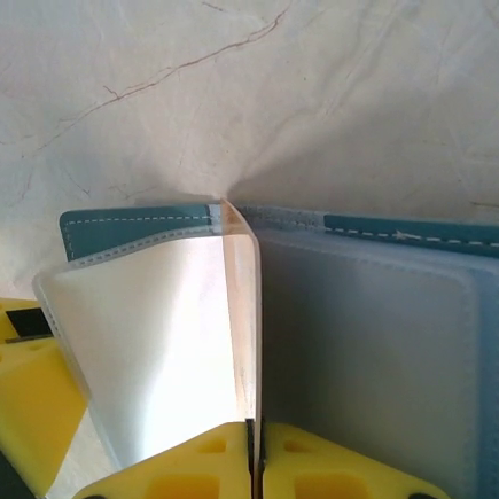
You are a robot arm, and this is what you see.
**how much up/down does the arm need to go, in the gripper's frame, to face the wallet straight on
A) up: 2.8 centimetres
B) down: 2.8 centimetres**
A

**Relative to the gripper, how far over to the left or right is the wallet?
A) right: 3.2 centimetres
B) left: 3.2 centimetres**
A

